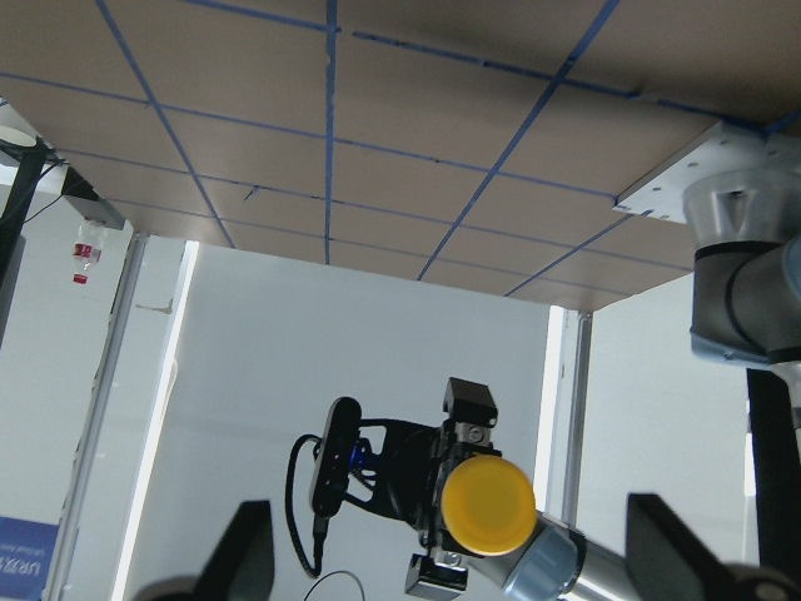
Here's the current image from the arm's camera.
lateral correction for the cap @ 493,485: Right.
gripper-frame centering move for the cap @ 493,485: Right: 2.6 cm; down: 2.9 cm.
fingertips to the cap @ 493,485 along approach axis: 8.1 cm.
